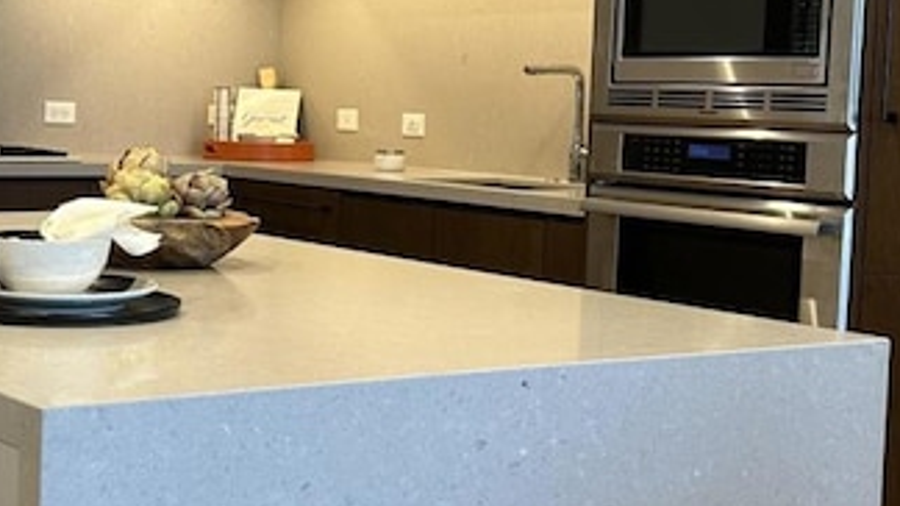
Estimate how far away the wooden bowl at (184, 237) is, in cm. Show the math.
Edges: (113, 249), (250, 237)
Actual size ≈ 18.4 cm
Size in pixels = √((250 − 113)² + (249 − 237)²) = 138 px
Focal length ≈ 1600 px
Distance = focal length × actual size / size in pixels = 1600 × 18.4 / 138 = 213.3 cm
